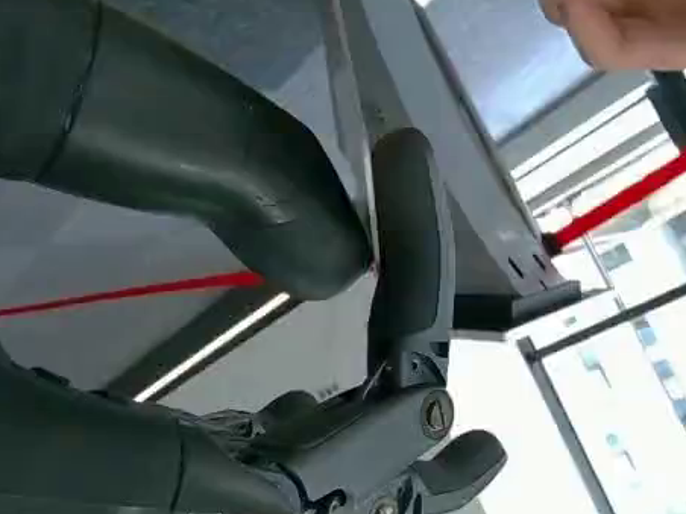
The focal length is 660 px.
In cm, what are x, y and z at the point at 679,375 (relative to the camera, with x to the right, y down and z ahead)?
(186.0, 65.5, 347.8)

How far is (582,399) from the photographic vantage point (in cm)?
381.9

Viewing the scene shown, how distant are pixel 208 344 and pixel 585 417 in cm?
236.1

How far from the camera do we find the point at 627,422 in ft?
12.00

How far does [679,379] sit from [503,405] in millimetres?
992

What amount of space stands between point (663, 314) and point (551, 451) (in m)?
0.99

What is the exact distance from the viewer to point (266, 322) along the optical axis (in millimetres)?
3872

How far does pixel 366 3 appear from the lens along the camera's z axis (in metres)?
1.43

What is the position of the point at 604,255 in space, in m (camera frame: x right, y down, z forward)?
(1.528, -0.008, 3.733)

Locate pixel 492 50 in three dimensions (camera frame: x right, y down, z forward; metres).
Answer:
(0.605, -0.829, 2.639)

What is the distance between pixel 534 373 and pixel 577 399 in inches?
11.51

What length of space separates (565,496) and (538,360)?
85.0 centimetres

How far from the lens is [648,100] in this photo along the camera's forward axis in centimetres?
346.2

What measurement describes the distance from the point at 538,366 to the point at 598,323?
457mm

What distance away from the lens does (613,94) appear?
3.32 metres

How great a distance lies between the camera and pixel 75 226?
2414 millimetres

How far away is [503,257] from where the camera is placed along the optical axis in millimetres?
1254

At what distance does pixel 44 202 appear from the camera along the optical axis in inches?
85.63
